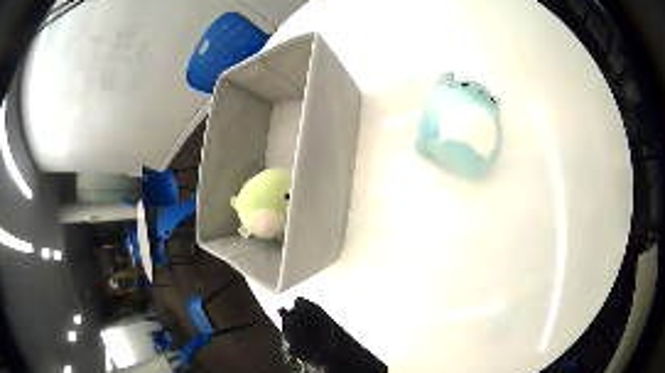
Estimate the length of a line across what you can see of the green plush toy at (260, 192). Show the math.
True size ≈ 10.9 cm
Edge pixels: (256, 235), (263, 169)
Size in the image = sqrt((263 - 256)^2 + (235 - 169)^2) = 66 px
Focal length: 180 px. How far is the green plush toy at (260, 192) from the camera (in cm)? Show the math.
Depth = focal length * true size / size in the image = 180 * 10.9 / 66 = 29.7 cm
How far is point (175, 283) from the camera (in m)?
2.96
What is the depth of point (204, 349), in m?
2.52
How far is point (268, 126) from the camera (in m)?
0.41
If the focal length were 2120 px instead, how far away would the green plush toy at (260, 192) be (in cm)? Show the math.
Depth = focal length * true size / size in the image = 2120 * 10.9 / 66 = 350.1 cm
